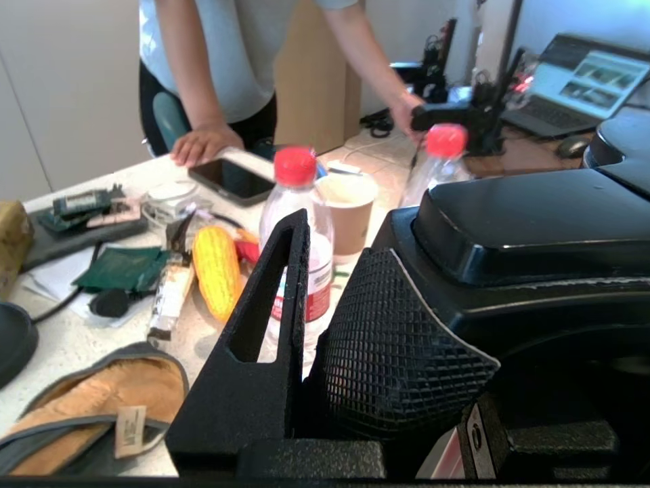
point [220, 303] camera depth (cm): 46.0
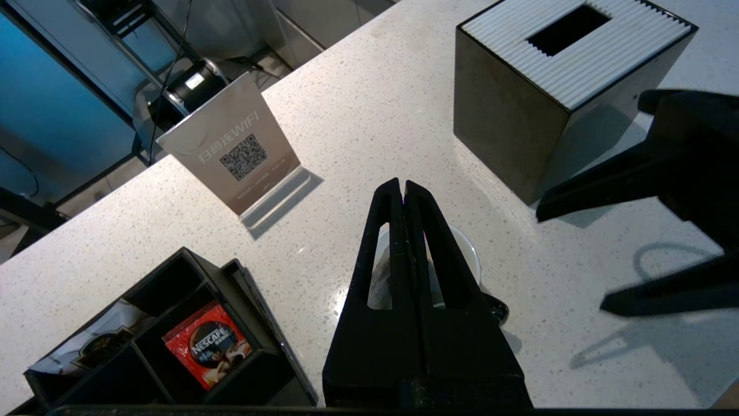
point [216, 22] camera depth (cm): 151.5
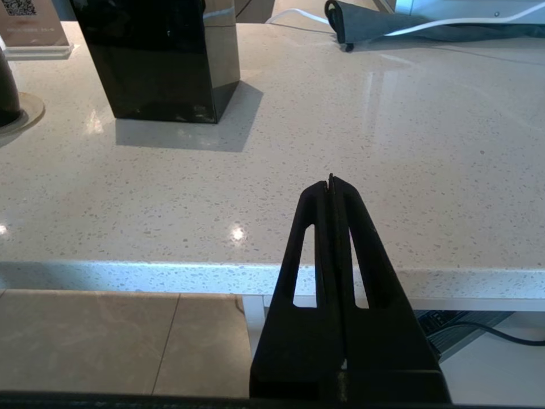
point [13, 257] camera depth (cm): 31.7
